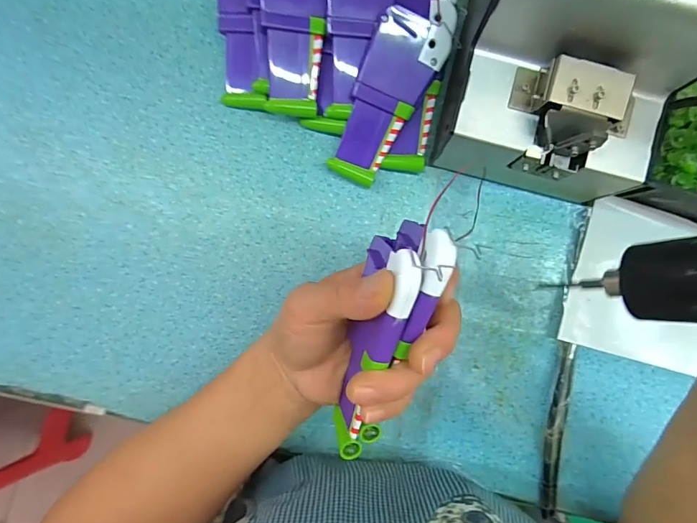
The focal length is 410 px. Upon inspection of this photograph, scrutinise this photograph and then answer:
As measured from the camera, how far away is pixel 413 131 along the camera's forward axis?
313 millimetres

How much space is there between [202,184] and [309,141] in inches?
3.59

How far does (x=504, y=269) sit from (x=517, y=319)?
0.041 metres

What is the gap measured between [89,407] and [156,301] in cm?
9.9

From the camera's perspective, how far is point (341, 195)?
33.1 centimetres

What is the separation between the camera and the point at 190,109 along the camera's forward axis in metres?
0.337

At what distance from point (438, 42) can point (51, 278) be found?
13.55 inches

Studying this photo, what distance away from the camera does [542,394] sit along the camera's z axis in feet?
1.044

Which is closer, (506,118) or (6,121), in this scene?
(506,118)

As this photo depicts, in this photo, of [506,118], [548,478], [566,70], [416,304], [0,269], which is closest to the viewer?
[416,304]

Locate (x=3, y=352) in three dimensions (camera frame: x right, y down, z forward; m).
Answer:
(-0.270, 0.072, 0.341)

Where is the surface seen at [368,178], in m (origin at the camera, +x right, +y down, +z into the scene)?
(0.016, -0.063, 0.317)

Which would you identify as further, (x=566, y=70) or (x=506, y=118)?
(x=506, y=118)

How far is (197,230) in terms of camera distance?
333 mm

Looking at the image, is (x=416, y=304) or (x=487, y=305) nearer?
(x=416, y=304)

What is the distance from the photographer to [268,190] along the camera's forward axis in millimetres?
333

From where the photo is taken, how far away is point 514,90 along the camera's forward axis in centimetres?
24.6

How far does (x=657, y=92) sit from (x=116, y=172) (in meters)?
0.387

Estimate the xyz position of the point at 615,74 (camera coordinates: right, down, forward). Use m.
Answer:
(0.147, -0.103, 0.220)

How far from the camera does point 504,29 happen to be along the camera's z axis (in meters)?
0.246

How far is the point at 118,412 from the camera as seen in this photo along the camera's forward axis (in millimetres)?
334

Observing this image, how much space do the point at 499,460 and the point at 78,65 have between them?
45.8 centimetres

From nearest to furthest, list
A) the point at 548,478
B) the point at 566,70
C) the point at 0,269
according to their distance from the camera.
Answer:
the point at 566,70
the point at 548,478
the point at 0,269
